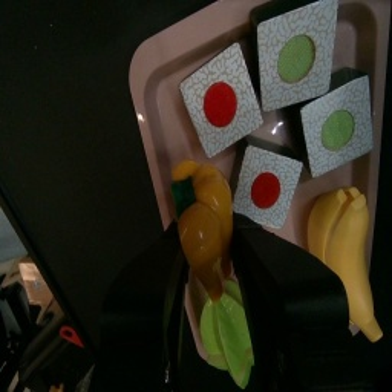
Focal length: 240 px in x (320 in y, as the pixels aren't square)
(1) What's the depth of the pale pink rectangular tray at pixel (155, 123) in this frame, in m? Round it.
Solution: ~0.16 meters.
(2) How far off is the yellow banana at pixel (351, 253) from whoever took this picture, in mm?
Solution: ~152 millimeters.
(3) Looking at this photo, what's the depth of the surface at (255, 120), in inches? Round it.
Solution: ~6 inches.
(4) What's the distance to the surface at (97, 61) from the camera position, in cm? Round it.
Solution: ~16 centimeters.
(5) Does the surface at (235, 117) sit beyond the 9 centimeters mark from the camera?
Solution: Yep.
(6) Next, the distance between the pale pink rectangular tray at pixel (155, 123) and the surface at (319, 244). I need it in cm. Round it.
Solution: ~13 centimeters.
